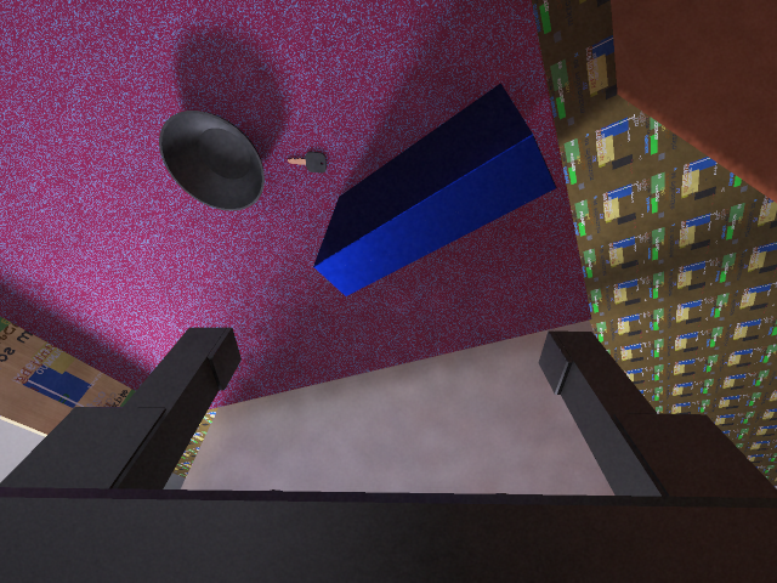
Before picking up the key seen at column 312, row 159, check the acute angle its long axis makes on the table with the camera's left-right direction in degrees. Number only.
3

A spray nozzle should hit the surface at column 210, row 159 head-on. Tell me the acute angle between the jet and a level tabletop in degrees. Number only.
88

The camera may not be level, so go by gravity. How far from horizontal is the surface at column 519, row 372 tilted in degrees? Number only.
90

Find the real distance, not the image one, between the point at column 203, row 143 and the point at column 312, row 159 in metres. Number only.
0.142

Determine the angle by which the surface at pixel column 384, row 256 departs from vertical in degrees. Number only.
90

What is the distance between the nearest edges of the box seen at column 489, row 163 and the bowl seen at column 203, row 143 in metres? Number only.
0.093

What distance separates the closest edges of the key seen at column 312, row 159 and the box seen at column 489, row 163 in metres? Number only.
0.038

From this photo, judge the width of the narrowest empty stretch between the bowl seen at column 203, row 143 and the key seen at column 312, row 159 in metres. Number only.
0.034

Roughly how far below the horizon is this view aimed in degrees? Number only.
46

